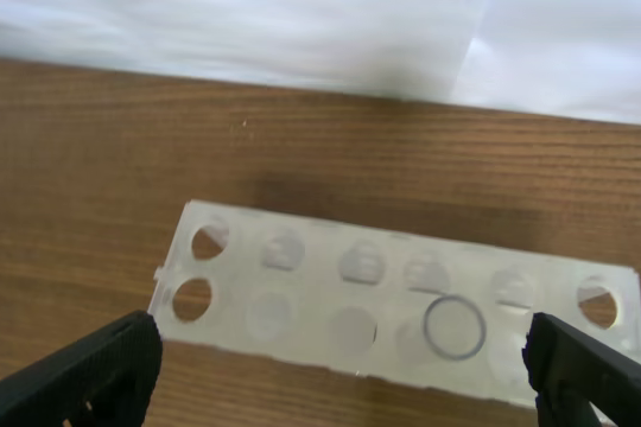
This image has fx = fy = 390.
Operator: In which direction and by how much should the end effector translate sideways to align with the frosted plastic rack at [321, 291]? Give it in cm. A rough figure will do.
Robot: left: 1 cm
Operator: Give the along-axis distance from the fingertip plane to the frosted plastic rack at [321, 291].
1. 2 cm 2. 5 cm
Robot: 2
